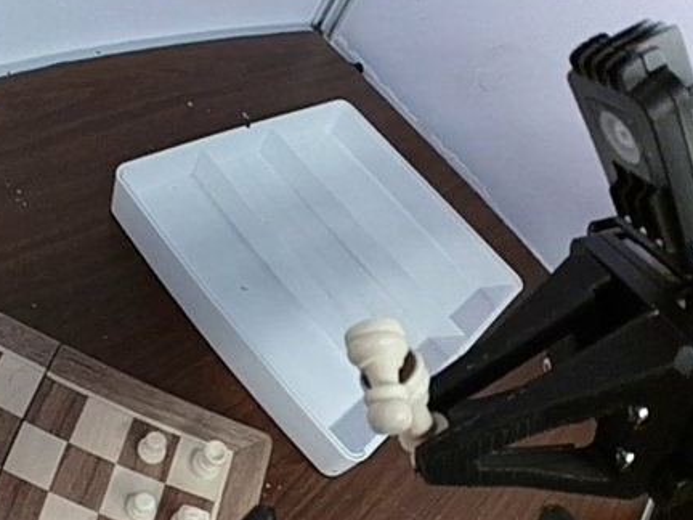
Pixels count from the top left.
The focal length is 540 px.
> Camera distance of the spot at (230, 109) (cm)? Just the number.
53.1
> Distance of the spot at (541, 164) relative to the spot at (132, 429) (cm)? Just the number.
55.4
> Which has more distance from the camera: the spot at (541, 164) or the spot at (438, 244)?
spot at (541, 164)
> Would the spot at (352, 438) be farther from the viewpoint than the spot at (132, 429)? True or false?
true
> So how far is the spot at (230, 109) from the spot at (624, 177) (cm)? Just the number.
46.3
> Give an estimate of the distance between the spot at (352, 438) and the spot at (47, 169). Report lengths in cm. Just the number.
31.6
> What's farther from the viewpoint: the spot at (624, 177) or the spot at (47, 169)?
spot at (47, 169)
